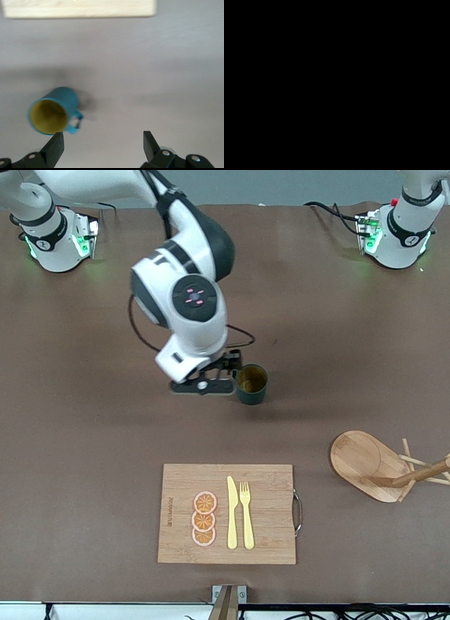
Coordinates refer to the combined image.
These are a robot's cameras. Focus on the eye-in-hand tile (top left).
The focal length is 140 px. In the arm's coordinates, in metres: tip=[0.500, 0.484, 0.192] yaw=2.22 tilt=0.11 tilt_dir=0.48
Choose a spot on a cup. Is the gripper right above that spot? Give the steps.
Cup: pixel (52, 110)
Where the gripper would land: (109, 91)
Error right in the image ~ -0.143 m
Error up in the image ~ -0.042 m
Image right, in the arm's axes = (cos(yaw), sin(yaw)) = (cos(2.22), sin(2.22)) = (-0.605, 0.797)
Image up, in the arm's axes = (-sin(yaw), cos(yaw)) = (-0.797, -0.605)
Move = error right * image right + error up * image up = -0.143 * (-0.605, 0.797) + (-0.042) * (-0.797, -0.605) = (0.120, -0.089) m
Target = tip + move = (0.500, 0.484) + (0.120, -0.089) = (0.620, 0.395) m
Distance to move = sqrt(0.120**2 + (-0.089)**2) = 0.149 m
Lined up (within 0.02 m)? 0.149 >= 0.02, so no
